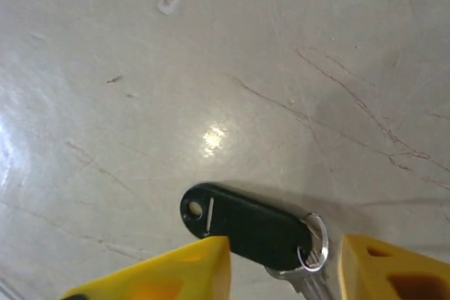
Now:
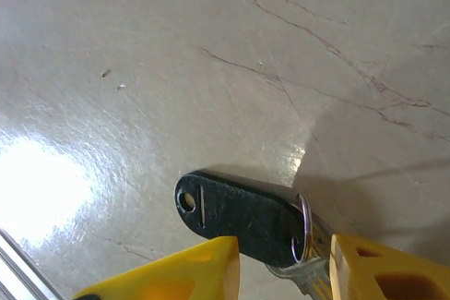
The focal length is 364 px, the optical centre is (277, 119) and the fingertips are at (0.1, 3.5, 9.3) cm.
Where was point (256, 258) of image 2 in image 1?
[258, 261]
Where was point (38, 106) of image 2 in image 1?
[13, 96]
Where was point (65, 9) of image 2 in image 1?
[73, 6]
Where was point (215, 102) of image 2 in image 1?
[238, 126]
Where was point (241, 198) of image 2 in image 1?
[253, 211]
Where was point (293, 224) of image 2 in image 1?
[301, 236]
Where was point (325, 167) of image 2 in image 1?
[336, 193]
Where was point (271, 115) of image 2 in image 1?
[294, 146]
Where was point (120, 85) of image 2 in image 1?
[131, 93]
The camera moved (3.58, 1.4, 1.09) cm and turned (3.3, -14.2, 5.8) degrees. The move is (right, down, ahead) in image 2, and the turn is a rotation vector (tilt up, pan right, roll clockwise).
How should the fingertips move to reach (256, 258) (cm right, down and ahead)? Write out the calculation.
In image 1: (258, 261)
Lens distortion: small
Without the rotation = (258, 261) rotated by (-3.3, 14.2, -5.8) degrees = (366, 286)
Parallax in x = 366 - 256 = 110 px
Pixels from centre = 366 - 277 = 89 px
Depth = (focal length * move right - pixels from centre * move ahead) / parallax = (364 * 3.58 - 89 * 1.09) / 110 = (1303.12 - 97.01) / 110 = 1206.11 / 110 = 11.0 cm
Right of the camera = (x - centre x) * depth / focal length = (256 - 277) * 11.0 / 364 = -0.6 cm
Down from the camera = (y - centre y) * depth / focal length = (258 - 119) * 11.0 / 364 = 4.2 cm
Offset = (right, down, depth) - fingertips = (-0.6, 4.2, 11.0) - (0.1, 3.5, 9.3) = (-0.7, 0.7, 1.7) cm
If I closed now, would that point be between the fingertips? maybe
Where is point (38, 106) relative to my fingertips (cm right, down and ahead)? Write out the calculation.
In image 1: (13, 96)
Lens distortion: small
Without the rotation = (13, 96) rotated by (-3.3, 14.2, -5.8) degrees = (132, 138)
Parallax in x = 132 - 38 = 94 px
Pixels from centre = 132 - 277 = -145 px
Depth = (focal length * move right - pixels from centre * move ahead) / parallax = (364 * 3.58 - (-145) * 1.09) / 94 = (1303.12 - (-158.05)) / 94 = 1461.17 / 94 = 15.5 cm
Right of the camera = (x - centre x) * depth / focal length = (38 - 277) * 15.5 / 364 = -10.2 cm
Down from the camera = (y - centre y) * depth / focal length = (106 - 119) * 15.5 / 364 = -0.6 cm
Offset = (right, down, depth) - fingertips = (-10.2, -0.6, 15.5) - (0.1, 3.5, 9.3) = (-10.3, -4.1, 6.2) cm
If I closed now, would that point be between the fingertips? no
